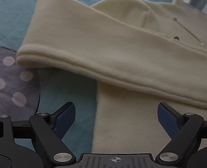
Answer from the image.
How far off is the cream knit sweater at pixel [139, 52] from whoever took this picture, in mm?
203 millimetres.
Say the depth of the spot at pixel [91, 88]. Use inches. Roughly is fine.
7 inches.
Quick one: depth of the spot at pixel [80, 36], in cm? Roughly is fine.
19 centimetres.
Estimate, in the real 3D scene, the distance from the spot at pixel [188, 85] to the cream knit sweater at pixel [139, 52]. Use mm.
71 millimetres.
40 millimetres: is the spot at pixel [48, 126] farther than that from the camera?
Yes.
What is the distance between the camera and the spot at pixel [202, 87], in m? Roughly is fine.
0.19 metres.
